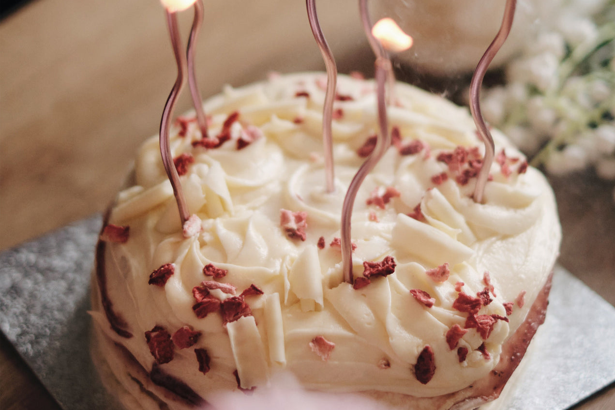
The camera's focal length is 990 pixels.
Input: Give me a length estimate for the round cake seen at 291,259. Use centimetres. A rough figure will do.
Output: A ruler laid along the round cake seen at 291,259 would read about 18 cm.
Input: how far away is the round cake seen at 291,259 from the camera in this shot
Use centimetres. A rough figure will do.
Output: Looking through the camera, the round cake seen at 291,259 is about 37 cm away.
Input: At what distance from the camera does the wavy candle stem seen at 477,91 appear (centimetres)? A rough figure will do.
Output: The estimated depth of the wavy candle stem seen at 477,91 from the camera is 36 cm.
